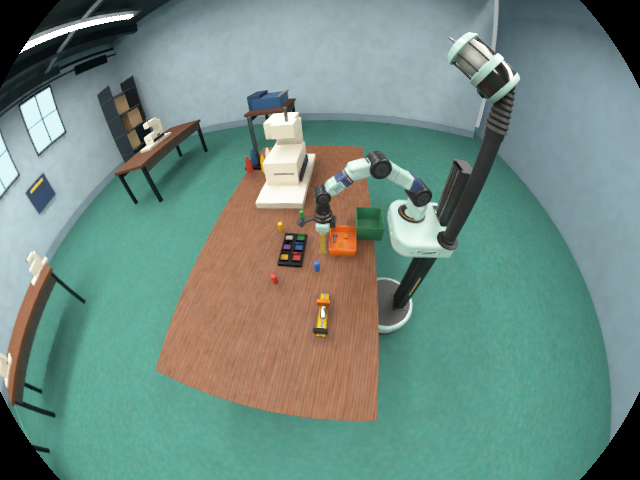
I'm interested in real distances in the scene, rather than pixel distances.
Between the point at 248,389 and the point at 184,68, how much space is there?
6525 mm

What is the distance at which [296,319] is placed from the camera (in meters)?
0.83

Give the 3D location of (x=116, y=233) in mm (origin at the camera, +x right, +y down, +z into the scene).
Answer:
(-3377, -108, 2393)

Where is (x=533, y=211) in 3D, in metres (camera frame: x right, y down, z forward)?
(3.633, -0.485, 2.303)

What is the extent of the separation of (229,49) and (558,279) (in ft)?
24.12

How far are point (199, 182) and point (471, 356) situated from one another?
162.16 inches

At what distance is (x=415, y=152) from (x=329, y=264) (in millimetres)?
3334

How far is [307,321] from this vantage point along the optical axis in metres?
0.83

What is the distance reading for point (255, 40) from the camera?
3.09m

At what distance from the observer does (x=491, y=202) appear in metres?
2.43

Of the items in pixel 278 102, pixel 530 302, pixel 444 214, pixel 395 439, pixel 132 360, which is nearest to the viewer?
pixel 444 214

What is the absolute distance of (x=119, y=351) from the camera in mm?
1250

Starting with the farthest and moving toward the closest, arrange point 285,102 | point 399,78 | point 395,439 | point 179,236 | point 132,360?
1. point 399,78
2. point 285,102
3. point 179,236
4. point 132,360
5. point 395,439

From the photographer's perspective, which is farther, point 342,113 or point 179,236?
point 342,113

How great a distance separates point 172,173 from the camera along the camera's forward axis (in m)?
3.43

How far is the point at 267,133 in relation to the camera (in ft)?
3.87

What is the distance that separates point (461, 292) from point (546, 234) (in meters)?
2.33

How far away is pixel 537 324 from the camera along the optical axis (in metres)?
1.23

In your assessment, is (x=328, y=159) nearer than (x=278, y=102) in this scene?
Yes

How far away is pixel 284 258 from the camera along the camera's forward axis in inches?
39.84

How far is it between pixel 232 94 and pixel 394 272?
17.562 feet

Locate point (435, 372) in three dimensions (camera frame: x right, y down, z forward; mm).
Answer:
(855, 980, 1204)

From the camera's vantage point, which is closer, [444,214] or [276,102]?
[444,214]
